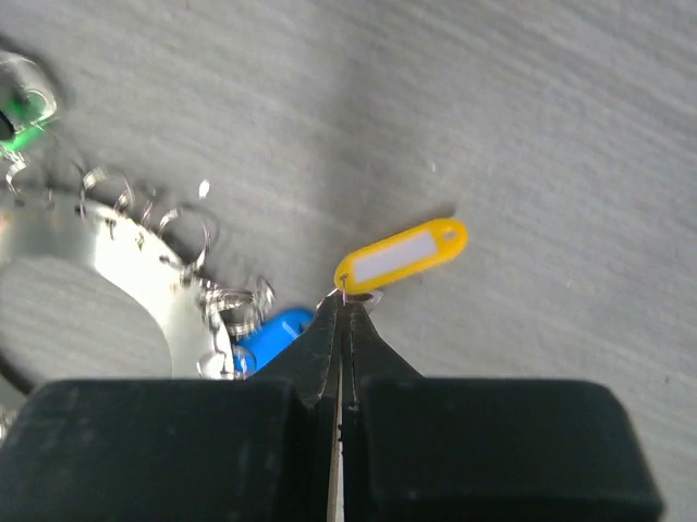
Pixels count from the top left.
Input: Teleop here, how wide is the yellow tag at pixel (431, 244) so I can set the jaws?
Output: approx. 1.6 cm
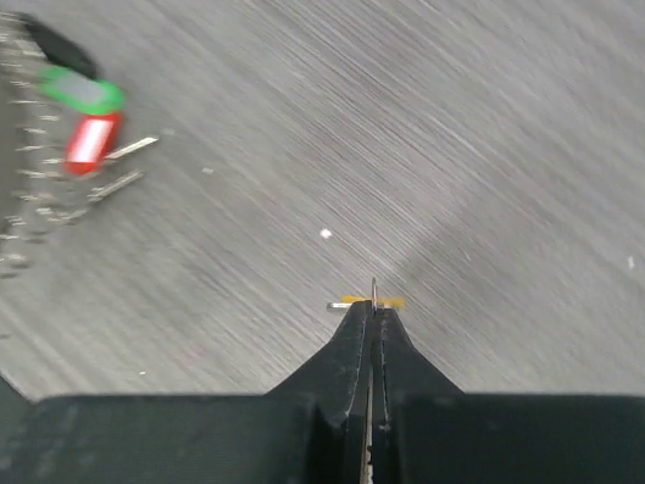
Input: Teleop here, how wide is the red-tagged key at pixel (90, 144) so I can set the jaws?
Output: approx. 2.3 cm
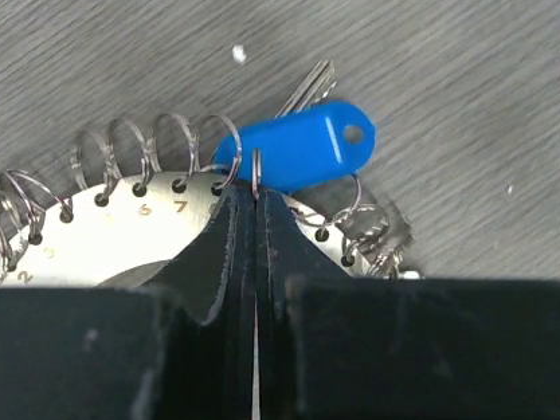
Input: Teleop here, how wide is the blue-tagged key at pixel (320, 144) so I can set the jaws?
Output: approx. 2.1 cm
